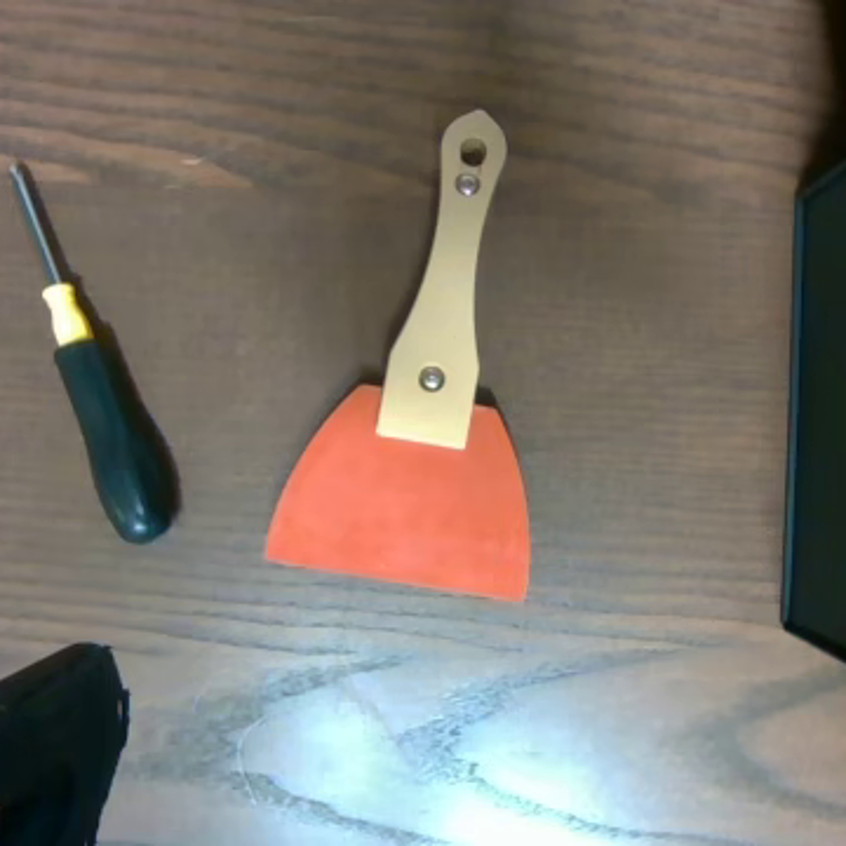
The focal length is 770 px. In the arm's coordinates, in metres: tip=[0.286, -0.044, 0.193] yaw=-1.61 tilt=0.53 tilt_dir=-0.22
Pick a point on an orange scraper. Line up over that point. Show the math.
Orange scraper: at (403, 501)
Where the gripper would land: (440, 549)
Error right in the picture ≈ -0.015 m
Error up in the picture ≈ 0.017 m
Picture right, in the arm's axes = (cos(yaw), sin(yaw)) = (cos(-1.61), sin(-1.61)) = (-0.039, -0.999)
Picture up, in the arm's axes = (-sin(yaw), cos(yaw)) = (0.999, -0.039)
Move = error right * picture right + error up * picture up = -0.015 * (-0.039, -0.999) + 0.017 * (0.999, -0.039) = (0.018, 0.014) m
New position = tip + move = (0.286, -0.044) + (0.018, 0.014) = (0.304, -0.030) m
Length of the move = sqrt(0.018^2 + 0.014^2) = 0.023 m
Lined up before moving (within 0.02 m)? 0.023 >= 0.02, so no
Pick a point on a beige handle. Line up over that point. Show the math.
Beige handle: at (433, 356)
Where the gripper would land: (440, 549)
Error right in the picture ≈ -0.004 m
Error up in the picture ≈ 0.071 m
Picture right, in the arm's axes = (cos(yaw), sin(yaw)) = (cos(-1.61), sin(-1.61)) = (-0.039, -0.999)
Picture up, in the arm's axes = (-sin(yaw), cos(yaw)) = (0.999, -0.039)
Move = error right * picture right + error up * picture up = -0.004 * (-0.039, -0.999) + 0.071 * (0.999, -0.039) = (0.071, 0.001) m
New position = tip + move = (0.286, -0.044) + (0.071, 0.001) = (0.357, -0.043) m
Length of the move = sqrt(0.071^2 + 0.001^2) = 0.071 m
Lined up before moving (within 0.02 m)? 0.071 >= 0.02, so no
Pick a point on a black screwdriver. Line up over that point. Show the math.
Black screwdriver: at (125, 454)
Where the gripper would land: (440, 549)
Error right in the picture ≈ -0.112 m
Error up in the picture ≈ 0.033 m
Picture right, in the arm's axes = (cos(yaw), sin(yaw)) = (cos(-1.61), sin(-1.61)) = (-0.039, -0.999)
Picture up, in the arm's axes = (-sin(yaw), cos(yaw)) = (0.999, -0.039)
Move = error right * picture right + error up * picture up = -0.112 * (-0.039, -0.999) + 0.033 * (0.999, -0.039) = (0.037, 0.111) m
New position = tip + move = (0.286, -0.044) + (0.037, 0.111) = (0.323, 0.067) m
Length of the move = sqrt(0.037^2 + 0.111^2) = 0.117 m
Lined up before moving (within 0.02 m)? 0.117 >= 0.02, so no
